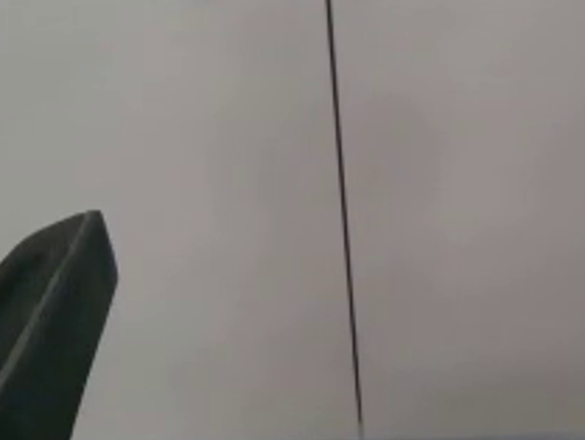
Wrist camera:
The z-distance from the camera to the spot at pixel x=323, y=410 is 73.8 cm.
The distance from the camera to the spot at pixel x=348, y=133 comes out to 55.6 cm.
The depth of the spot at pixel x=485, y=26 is 50.5 cm.
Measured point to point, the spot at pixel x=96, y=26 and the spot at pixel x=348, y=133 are 15.4 cm apart.
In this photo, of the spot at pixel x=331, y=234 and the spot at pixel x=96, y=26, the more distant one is the spot at pixel x=331, y=234.
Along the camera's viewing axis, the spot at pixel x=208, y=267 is 63.6 cm out.
